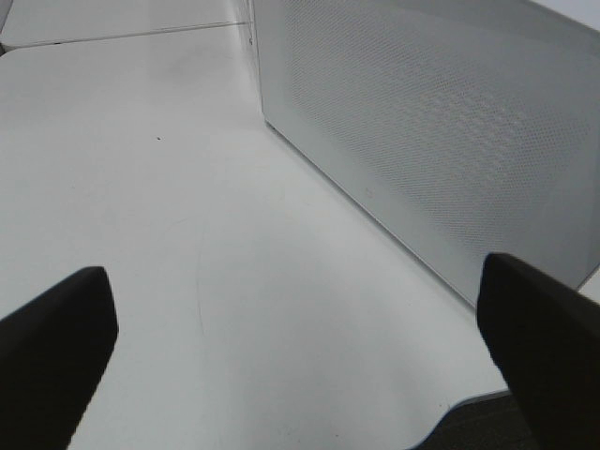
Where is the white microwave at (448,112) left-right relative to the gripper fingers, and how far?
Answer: 10.0 centimetres to the right
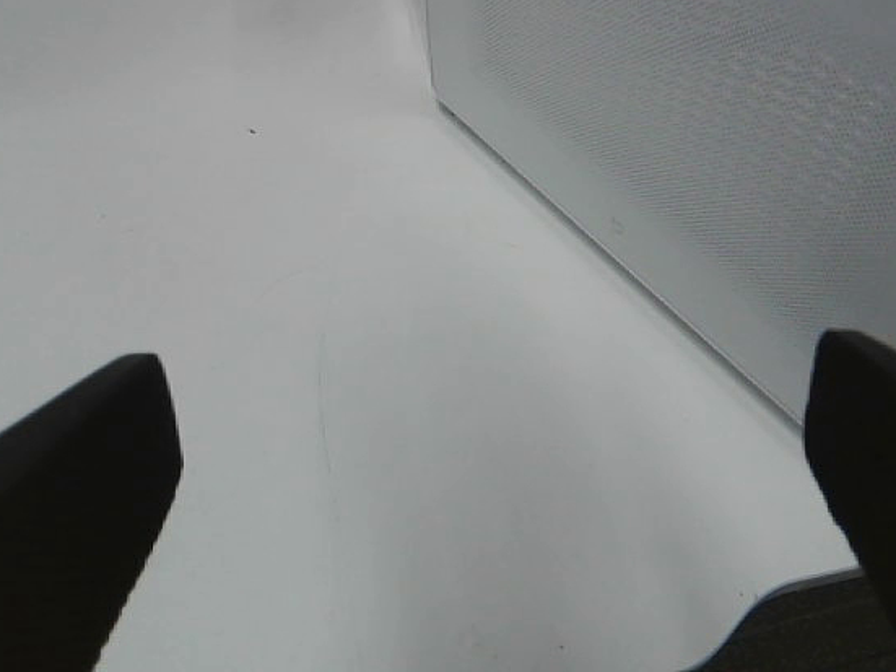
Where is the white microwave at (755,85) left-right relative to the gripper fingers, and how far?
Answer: 10.0 centimetres to the right
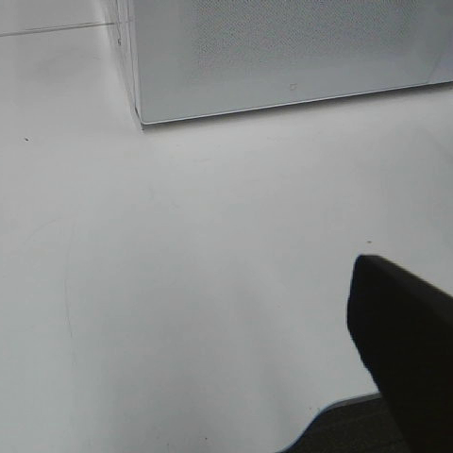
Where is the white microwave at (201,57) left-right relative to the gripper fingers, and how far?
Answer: 4.2 centimetres to the right
